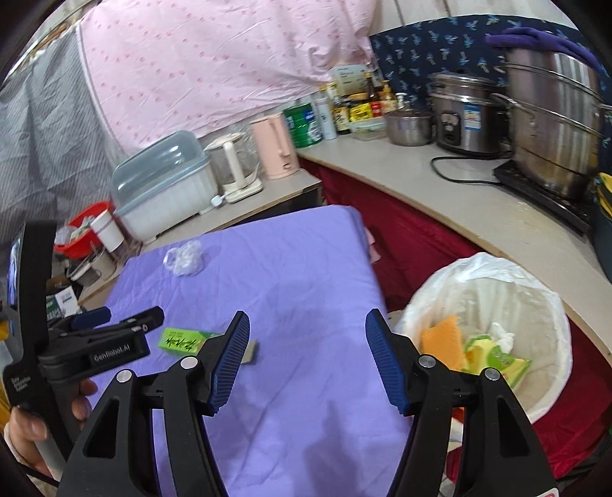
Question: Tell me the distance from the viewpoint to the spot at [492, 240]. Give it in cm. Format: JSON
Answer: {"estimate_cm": 30.2}

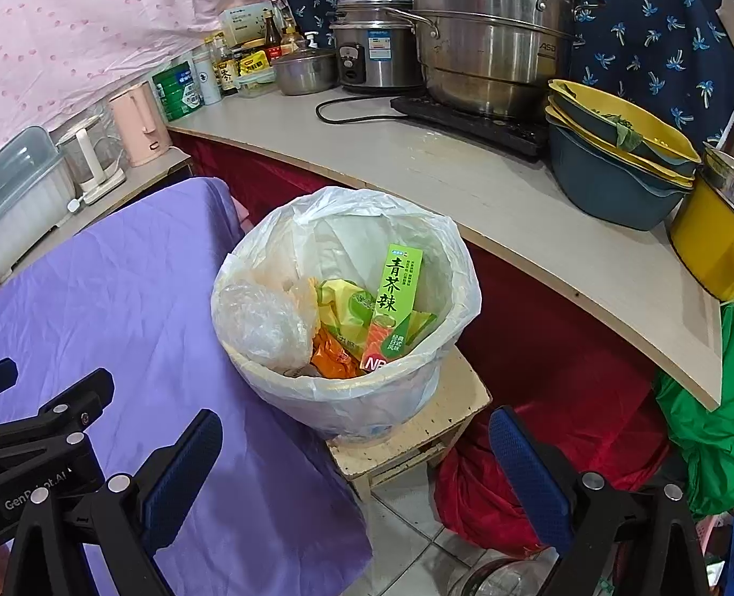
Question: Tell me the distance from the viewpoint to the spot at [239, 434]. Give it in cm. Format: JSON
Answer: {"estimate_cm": 24.9}

